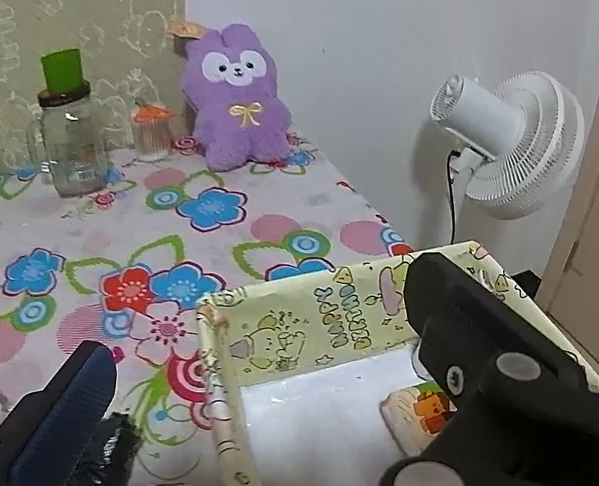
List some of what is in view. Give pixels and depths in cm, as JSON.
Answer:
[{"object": "small orange-lidded jar", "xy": [154, 133], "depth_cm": 60.0}, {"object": "pale yellow cartoon-print box", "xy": [264, 335], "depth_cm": 27.9}, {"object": "white floor fan", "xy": [517, 144], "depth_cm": 70.4}, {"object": "purple plush bunny", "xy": [237, 108], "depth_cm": 57.5}, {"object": "green-and-yellow tissue pack", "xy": [419, 414], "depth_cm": 25.8}]

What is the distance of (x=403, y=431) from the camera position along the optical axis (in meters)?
0.260

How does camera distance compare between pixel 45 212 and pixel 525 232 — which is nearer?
pixel 45 212

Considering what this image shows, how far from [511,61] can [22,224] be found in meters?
0.994

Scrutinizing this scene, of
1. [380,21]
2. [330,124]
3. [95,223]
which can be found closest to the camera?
[95,223]

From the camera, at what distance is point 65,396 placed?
0.284 ft

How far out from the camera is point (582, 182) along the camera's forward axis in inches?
43.59

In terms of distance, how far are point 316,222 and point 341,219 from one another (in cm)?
2.9

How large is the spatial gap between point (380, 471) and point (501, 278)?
148 mm

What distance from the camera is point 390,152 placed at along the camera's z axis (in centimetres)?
88.6

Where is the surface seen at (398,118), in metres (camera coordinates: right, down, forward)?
(0.197, -0.246, 0.846)

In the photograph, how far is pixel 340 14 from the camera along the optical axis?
2.243 ft

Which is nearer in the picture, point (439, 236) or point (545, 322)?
point (545, 322)

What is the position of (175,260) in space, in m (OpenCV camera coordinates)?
(-0.126, 0.019, 0.441)

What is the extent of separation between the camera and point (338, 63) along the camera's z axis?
0.735 metres

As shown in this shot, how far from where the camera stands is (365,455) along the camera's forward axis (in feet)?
0.879

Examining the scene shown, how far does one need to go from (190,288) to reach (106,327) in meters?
0.088

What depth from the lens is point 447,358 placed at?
7.4cm
